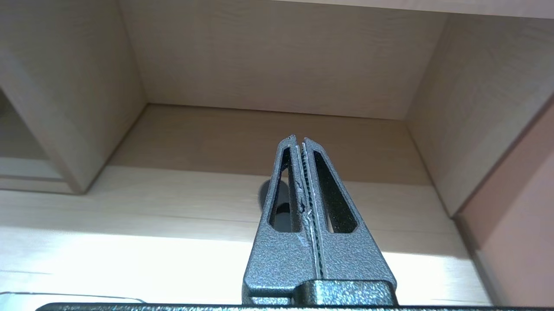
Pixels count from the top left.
point x=221, y=125 distance from point x=392, y=208 (cm):
72.5
dist point x=389, y=175 to point x=471, y=128 (cm):
29.8
point x=392, y=208 distance from viewpoint (cm):
90.5
point x=471, y=128/point x=152, y=72 farther from lens:
point x=152, y=72
relative depth point x=221, y=125 wrt point x=389, y=175 (cm):
16.0
distance from camera to point x=78, y=270 (cm):
71.8
point x=94, y=161 distance from lens (cm):
91.7
